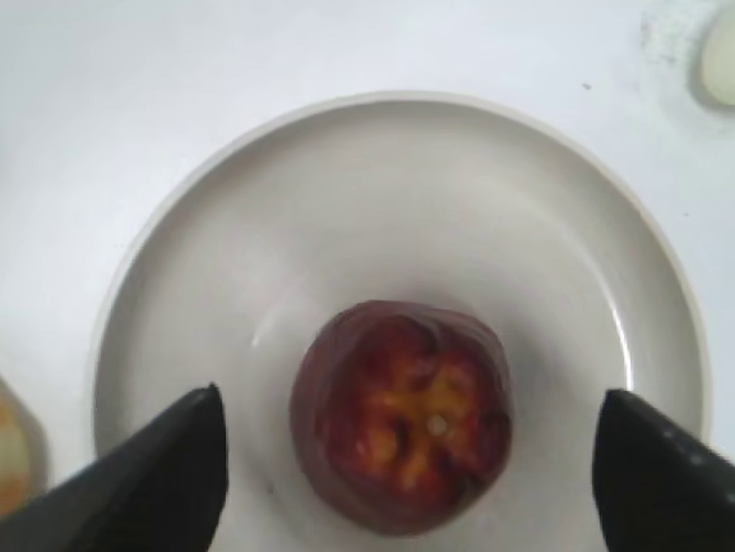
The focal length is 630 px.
[request] Lining up with the plate located at (396, 174) — what's the left/right and up/down move for the gripper? (Unit: centimeters)
[reply] left by 0.3 cm, up by 1.6 cm
[request] Along the direction of approach, how far does the plate located at (396, 174) lie ahead of the tips? (Unit: centimeters)
[reply] 15.5 cm
